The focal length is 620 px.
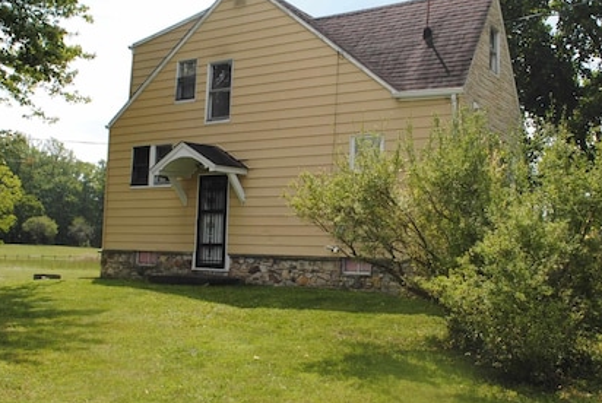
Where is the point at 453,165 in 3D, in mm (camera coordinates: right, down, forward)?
(1781, -417, 7198)

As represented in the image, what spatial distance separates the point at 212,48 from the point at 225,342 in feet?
32.6

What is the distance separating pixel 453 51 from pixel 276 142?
4.46m

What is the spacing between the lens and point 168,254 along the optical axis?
16.2m

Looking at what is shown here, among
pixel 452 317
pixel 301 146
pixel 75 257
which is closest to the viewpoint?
pixel 452 317

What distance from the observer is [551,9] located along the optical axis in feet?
72.7

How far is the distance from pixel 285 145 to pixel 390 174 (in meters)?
6.76

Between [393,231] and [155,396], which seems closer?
[155,396]

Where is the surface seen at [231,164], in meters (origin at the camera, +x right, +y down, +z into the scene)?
(-1.63, -0.87, 14.45)

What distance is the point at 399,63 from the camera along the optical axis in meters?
13.9

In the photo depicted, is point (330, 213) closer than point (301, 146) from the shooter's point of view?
Yes

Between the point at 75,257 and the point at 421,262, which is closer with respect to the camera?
the point at 421,262

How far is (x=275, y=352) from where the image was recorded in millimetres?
7508

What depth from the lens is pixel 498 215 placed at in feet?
21.6

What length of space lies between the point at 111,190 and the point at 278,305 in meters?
8.32

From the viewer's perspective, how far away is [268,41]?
49.2 ft

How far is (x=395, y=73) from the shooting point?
13.6 meters

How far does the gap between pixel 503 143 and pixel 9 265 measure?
101 ft

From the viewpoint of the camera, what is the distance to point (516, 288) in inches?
234

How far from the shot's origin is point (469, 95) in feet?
43.6

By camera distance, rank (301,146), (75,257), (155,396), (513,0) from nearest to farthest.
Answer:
(155,396), (301,146), (513,0), (75,257)

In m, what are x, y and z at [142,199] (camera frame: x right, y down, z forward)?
(-4.35, -0.06, 16.85)

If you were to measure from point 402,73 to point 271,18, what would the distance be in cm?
374
